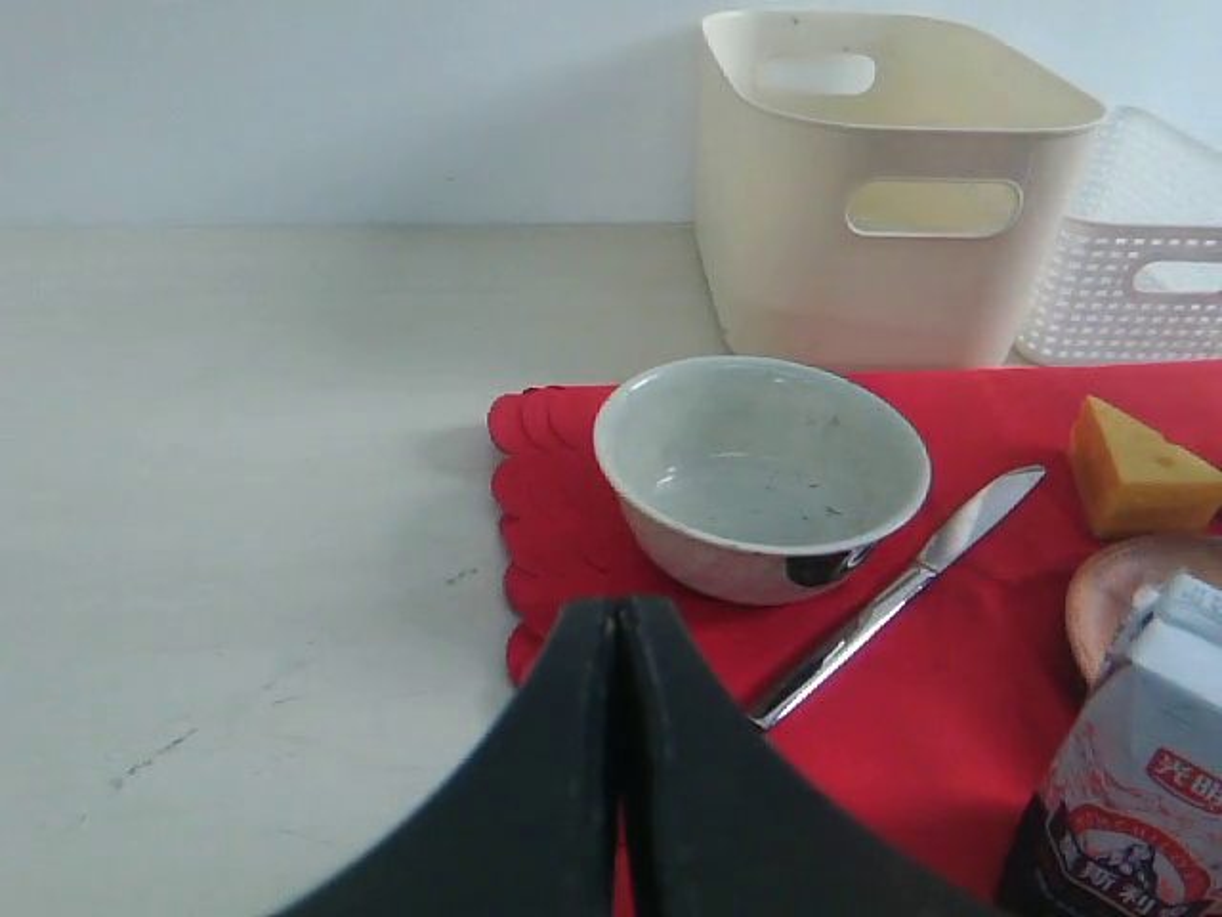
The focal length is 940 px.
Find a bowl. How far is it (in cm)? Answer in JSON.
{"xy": [762, 469], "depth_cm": 40.5}
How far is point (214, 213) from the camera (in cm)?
63.2
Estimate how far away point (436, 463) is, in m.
0.430
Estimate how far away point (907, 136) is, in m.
0.391
